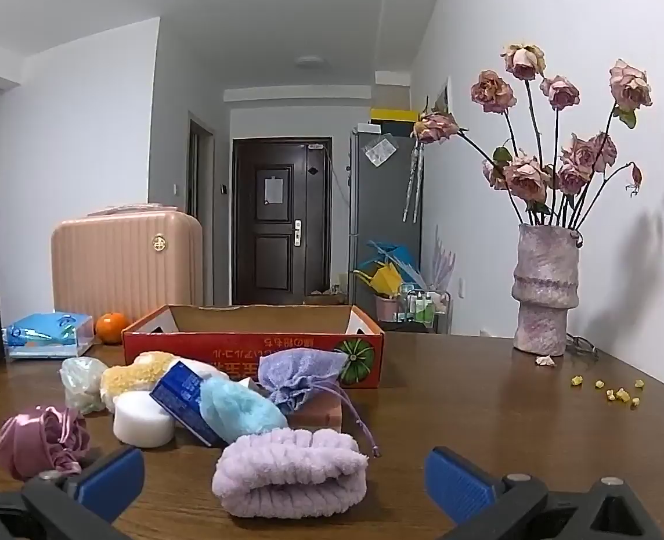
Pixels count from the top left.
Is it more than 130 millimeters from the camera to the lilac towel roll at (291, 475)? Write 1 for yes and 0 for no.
1

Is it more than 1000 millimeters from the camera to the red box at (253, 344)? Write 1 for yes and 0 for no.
0

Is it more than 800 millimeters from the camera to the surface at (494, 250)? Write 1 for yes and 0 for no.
1

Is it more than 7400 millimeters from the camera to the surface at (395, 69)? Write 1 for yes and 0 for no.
0

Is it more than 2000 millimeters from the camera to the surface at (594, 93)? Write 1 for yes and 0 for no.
0

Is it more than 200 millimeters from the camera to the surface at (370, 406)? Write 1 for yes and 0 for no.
1

